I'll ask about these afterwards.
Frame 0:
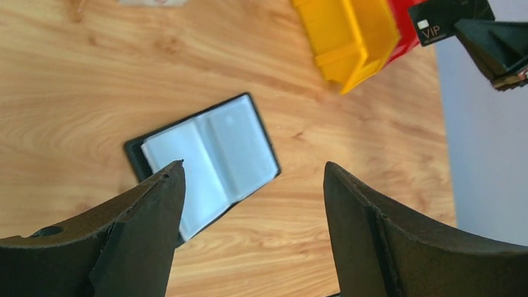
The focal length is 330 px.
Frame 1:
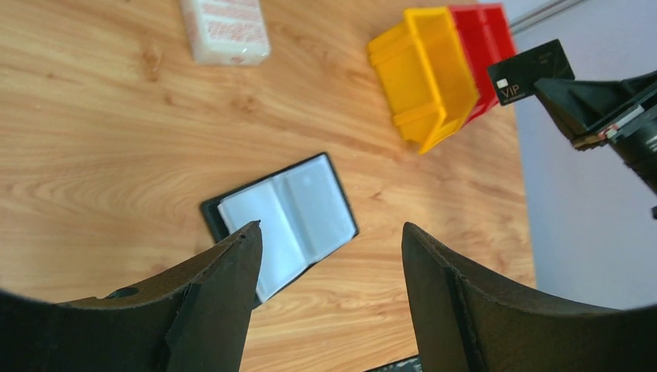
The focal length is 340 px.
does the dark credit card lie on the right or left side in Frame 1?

right

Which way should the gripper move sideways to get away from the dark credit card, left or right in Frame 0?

left

